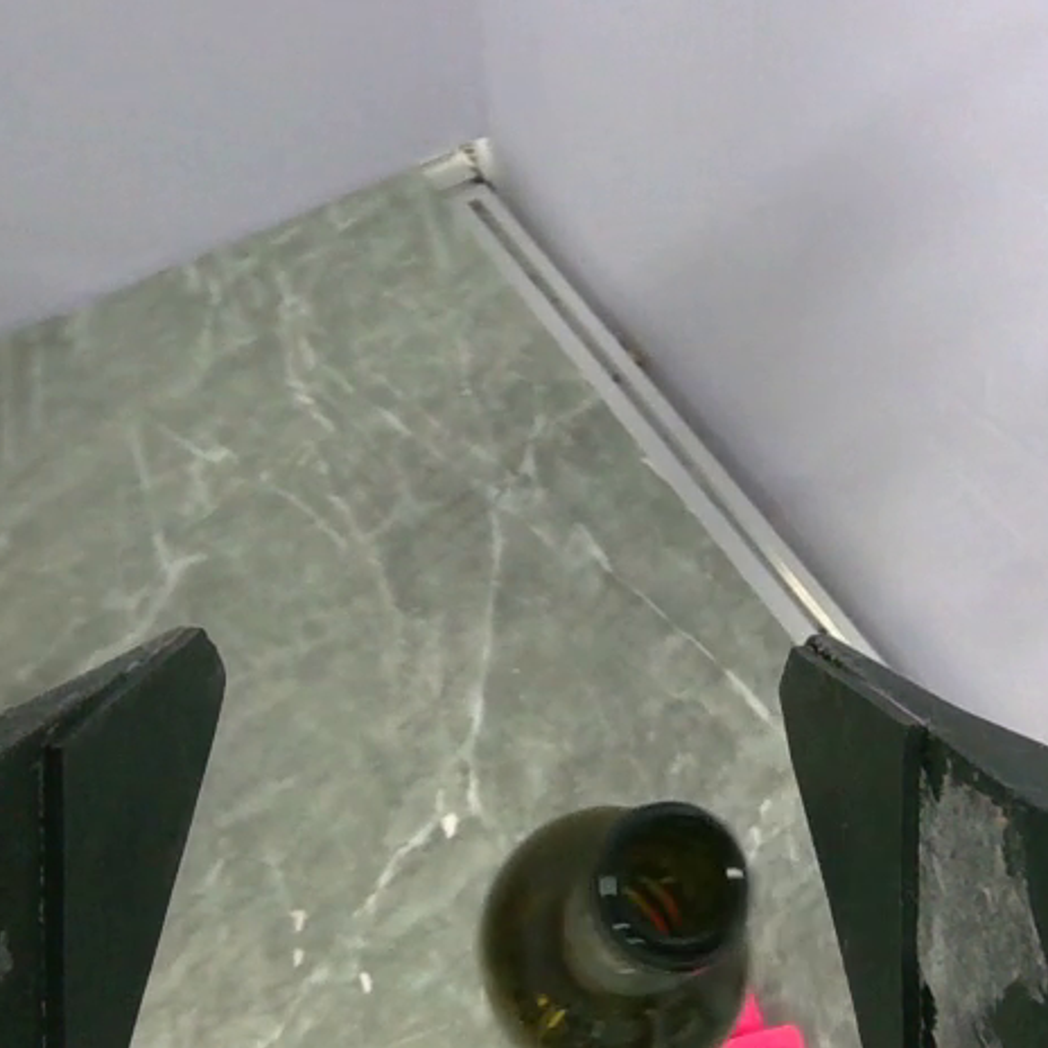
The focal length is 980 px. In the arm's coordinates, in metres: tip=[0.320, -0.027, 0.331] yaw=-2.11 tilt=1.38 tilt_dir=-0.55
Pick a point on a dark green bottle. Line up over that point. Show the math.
Dark green bottle: pixel (622, 886)
Spot straight below the gripper: (508, 849)
Gap right in the image ~ 0.021 m
Gap up in the image ~ -0.027 m
Image right, in the arm's axes = (cos(yaw), sin(yaw)) = (cos(-2.11), sin(-2.11)) = (-0.513, -0.858)
Image up, in the arm's axes = (-sin(yaw), cos(yaw)) = (0.858, -0.513)
Move = gap right * image right + gap up * image up = 0.021 * (-0.513, -0.858) + (-0.027) * (0.858, -0.513) = (-0.034, -0.004) m
New position = tip + move = (0.320, -0.027) + (-0.034, -0.004) = (0.286, -0.031) m
Distance to move = sqrt((-0.034)**2 + (-0.004)**2) = 0.034 m
Lined up before the move (within 0.02 m)? 0.034 >= 0.02, so no
